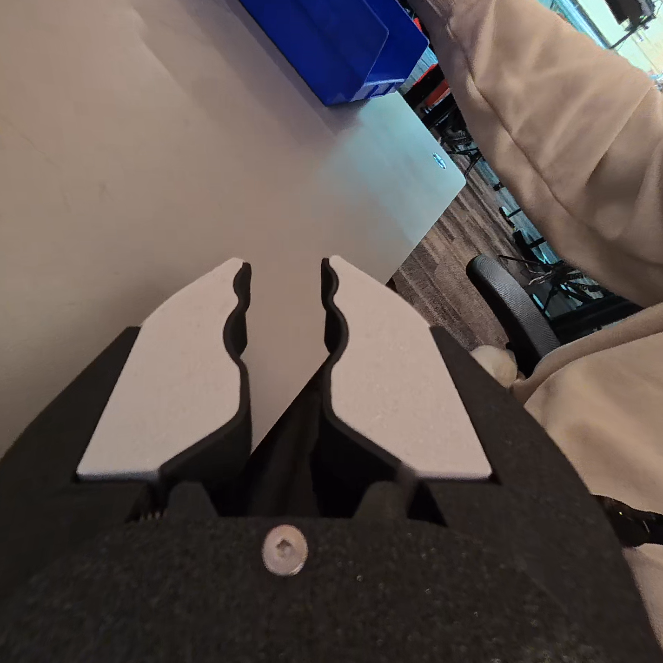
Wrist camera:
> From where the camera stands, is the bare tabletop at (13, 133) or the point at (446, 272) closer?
The bare tabletop at (13, 133)
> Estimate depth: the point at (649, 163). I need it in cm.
37.8 centimeters
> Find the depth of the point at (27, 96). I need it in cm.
17.0 centimeters
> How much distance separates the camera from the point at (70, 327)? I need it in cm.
14.9 centimeters
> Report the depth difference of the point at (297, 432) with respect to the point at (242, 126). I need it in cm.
-8.0 centimeters
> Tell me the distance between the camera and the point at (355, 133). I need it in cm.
45.3 centimeters
